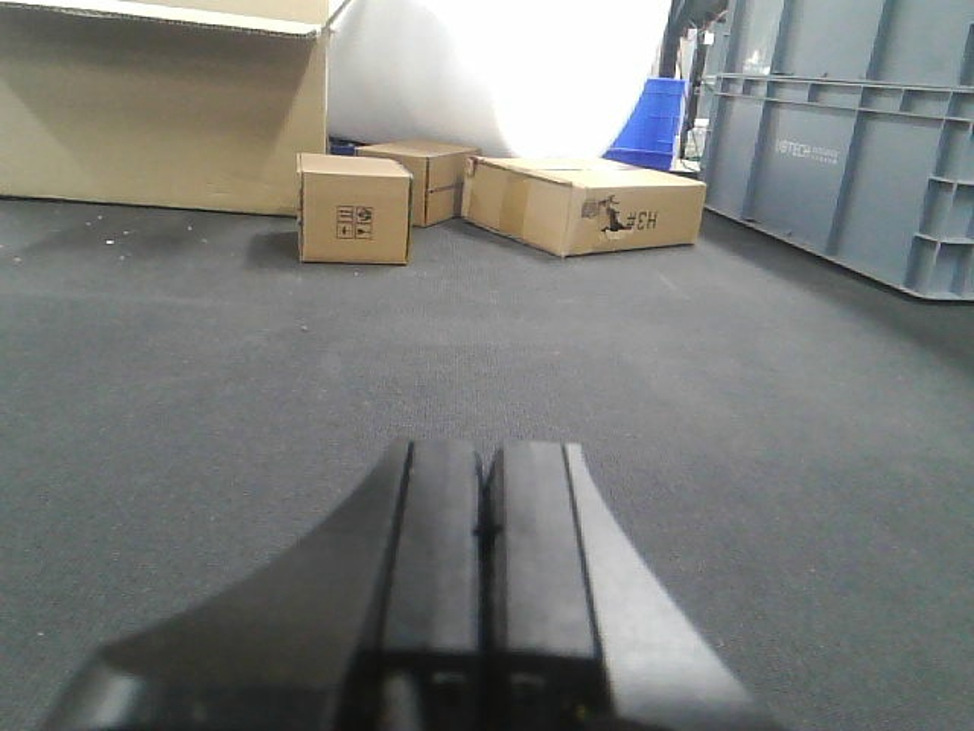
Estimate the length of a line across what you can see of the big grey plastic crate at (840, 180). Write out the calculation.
Real size ≈ 21.8 cm
Edge pixels: (836, 261), (847, 83)
Size in pixels = √((847 - 836)² + (261 - 83)²) = 178 px
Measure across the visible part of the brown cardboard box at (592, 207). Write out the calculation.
Real size ≈ 31.5 cm
Edge pixels: (463, 206), (700, 209)
Size in pixels = √((700 - 463)² + (209 - 206)²) = 237 px
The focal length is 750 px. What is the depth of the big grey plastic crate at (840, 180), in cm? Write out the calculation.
Depth = focal length × real size / size in pixels = 750 × 21.8 / 178 = 91.9 cm
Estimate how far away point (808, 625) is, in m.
0.320
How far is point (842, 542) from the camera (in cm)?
38.2
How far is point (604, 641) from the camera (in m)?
0.072
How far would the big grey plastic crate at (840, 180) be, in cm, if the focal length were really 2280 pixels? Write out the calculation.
Depth = focal length × real size / size in pixels = 2280 × 21.8 / 178 = 279.2 cm
